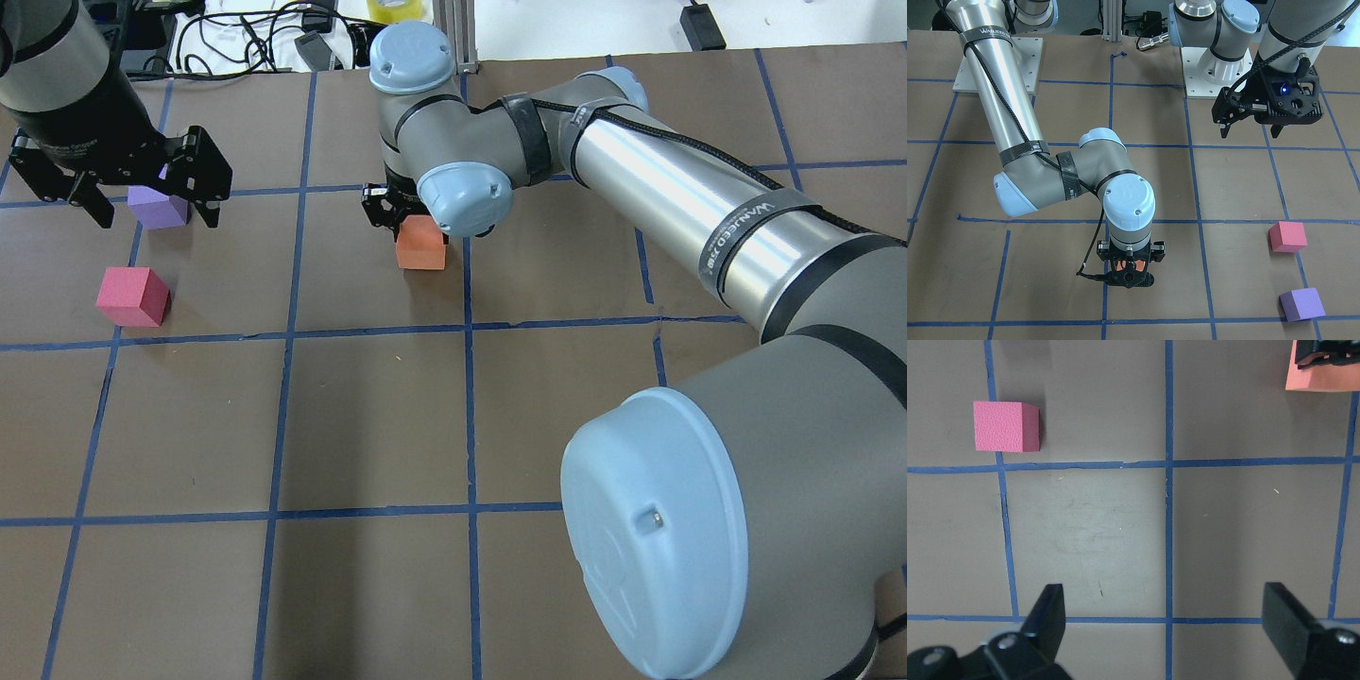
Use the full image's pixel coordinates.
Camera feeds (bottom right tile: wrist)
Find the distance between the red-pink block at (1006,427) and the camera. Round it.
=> 16 inches
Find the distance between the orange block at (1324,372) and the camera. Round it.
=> 14 inches
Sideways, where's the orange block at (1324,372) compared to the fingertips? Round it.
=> 7 inches to the right
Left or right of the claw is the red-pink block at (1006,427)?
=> left
